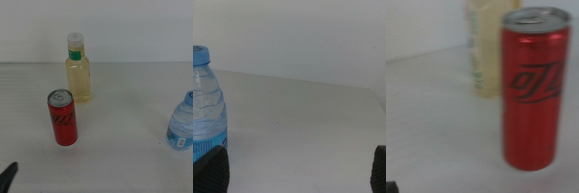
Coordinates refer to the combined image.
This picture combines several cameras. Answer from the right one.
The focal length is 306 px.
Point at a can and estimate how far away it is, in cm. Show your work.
Location: (535, 88)
Opposite edges: (503, 87), (562, 90)
Size in the image = √((562 - 503)² + (90 - 87)²) = 59 px
True size ≈ 4.9 cm
Depth = focal length × true size / size in the image = 306 × 4.9 / 59 = 25.4 cm
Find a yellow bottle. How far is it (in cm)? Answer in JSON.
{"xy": [485, 55], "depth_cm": 38.9}
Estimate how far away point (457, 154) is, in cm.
34.2
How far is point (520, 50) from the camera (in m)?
0.223
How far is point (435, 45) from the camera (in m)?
0.577
